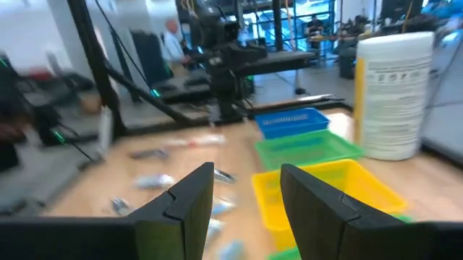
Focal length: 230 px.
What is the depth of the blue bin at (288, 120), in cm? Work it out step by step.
Physical size ≈ 15.7 cm
Opposite edges: (260, 128), (325, 117)
Size in pixels = √((325 − 260)² + (128 − 117)²) = 66 px
Distance from the camera = focal length × physical size / size in pixels = 230 × 15.7 / 66 = 54.7 cm
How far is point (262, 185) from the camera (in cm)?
33.9
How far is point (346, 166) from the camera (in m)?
0.340
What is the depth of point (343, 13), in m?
4.538
